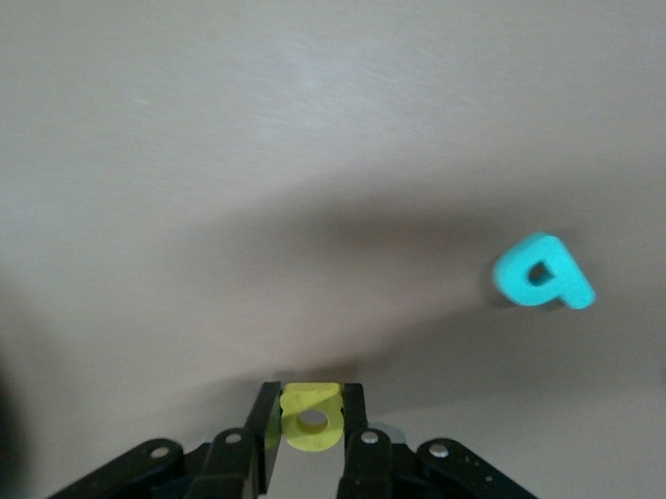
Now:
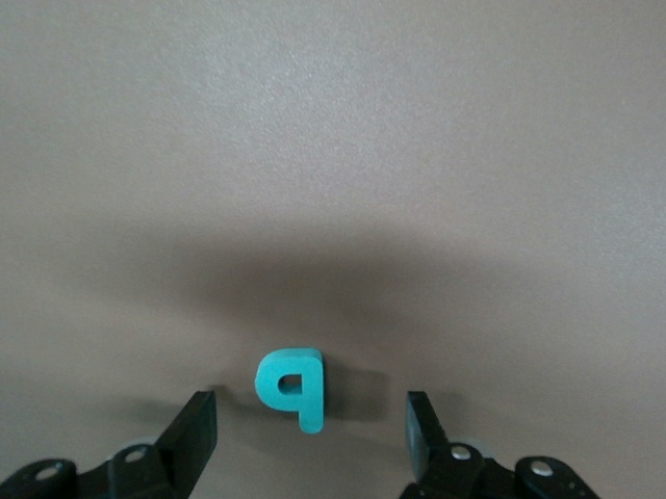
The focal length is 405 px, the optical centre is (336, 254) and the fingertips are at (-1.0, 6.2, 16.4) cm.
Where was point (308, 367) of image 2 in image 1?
[547, 249]
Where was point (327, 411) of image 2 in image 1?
[589, 279]
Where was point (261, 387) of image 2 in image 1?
[513, 292]
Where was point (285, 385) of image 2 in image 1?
[534, 277]
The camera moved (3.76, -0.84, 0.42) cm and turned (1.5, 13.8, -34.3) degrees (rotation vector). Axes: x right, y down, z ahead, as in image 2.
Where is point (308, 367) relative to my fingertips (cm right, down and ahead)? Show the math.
Match in image 1: (547, 249)
Lens distortion: small
Without the rotation = (547, 249) rotated by (-1.5, -13.8, 34.3) degrees = (407, 342)
Shift in x = 407 - 308 = 99 px
Pixels from centre = 407 - 336 = 71 px
Depth = (focal length · move right - pixels from centre · move ahead) / shift = (405 · 3.76 - 71 · 0.42) / 99 = (1522.8 - 29.82) / 99 = 1492.98 / 99 = 15.1 cm
Right of the camera = (x - centre x) · depth / focal length = (308 - 336) · 15.1 / 405 = -1.0 cm
Down from the camera = (y - centre y) · depth / focal length = (367 - 254) · 15.1 / 405 = 4.2 cm
From the fingertips = (right, down, depth) - fingertips = (-1.0, 4.2, 15.1) - (-1.0, 6.2, 16.4) = (0.0, -2.0, -1.3) cm
Would the fingertips close on that exact spot? no
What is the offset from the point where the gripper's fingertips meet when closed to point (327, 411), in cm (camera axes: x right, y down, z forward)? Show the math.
Match in image 1: (589, 279)
Lens distortion: small
Without the rotation = (589, 279) rotated by (-1.5, -13.8, 34.3) degrees = (422, 385)
Shift in x = 422 - 327 = 95 px
Pixels from centre = 422 - 336 = 86 px
Depth = (focal length · move right - pixels from centre · move ahead) / shift = (405 · 3.76 - 86 · 0.42) / 95 = (1522.8 - 36.12) / 95 = 1486.68 / 95 = 15.6 cm
Right of the camera = (x - centre x) · depth / focal length = (327 - 336) · 15.6 / 405 = -0.3 cm
Down from the camera = (y - centre y) · depth / focal length = (411 - 254) · 15.6 / 405 = 6.0 cm
From the fingertips = (right, down, depth) - fingertips = (-0.3, 6.0, 15.6) - (-1.0, 6.2, 16.4) = (0.7, -0.2, -0.8) cm
Would the fingertips close on that exact spot? yes
